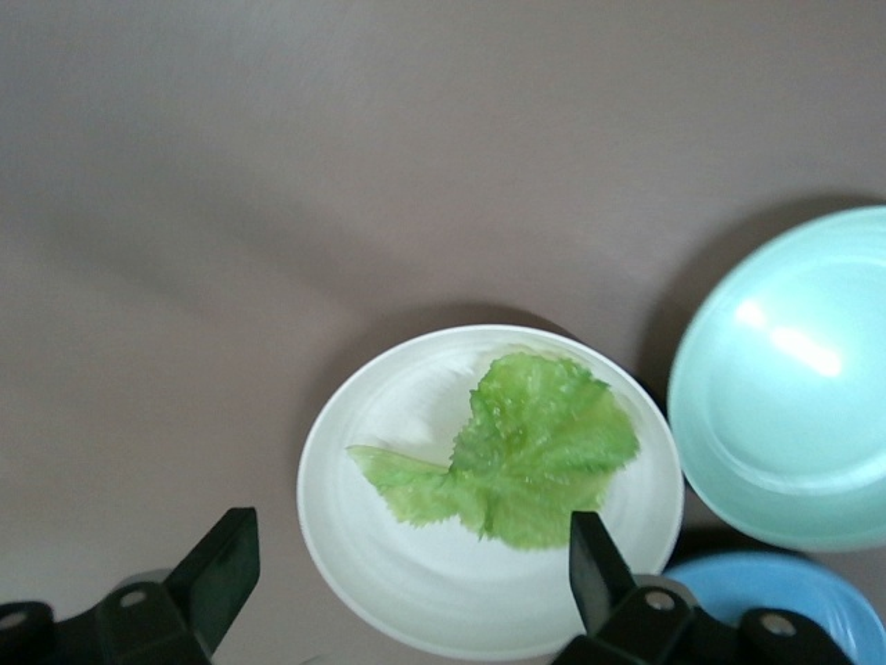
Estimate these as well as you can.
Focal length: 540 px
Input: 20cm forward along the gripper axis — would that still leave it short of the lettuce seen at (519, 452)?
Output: Nope.
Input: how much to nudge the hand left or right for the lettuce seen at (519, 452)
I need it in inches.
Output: Right: 2in.
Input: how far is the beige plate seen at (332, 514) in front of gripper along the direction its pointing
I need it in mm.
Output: 163mm.
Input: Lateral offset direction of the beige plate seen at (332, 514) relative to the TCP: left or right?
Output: Left.
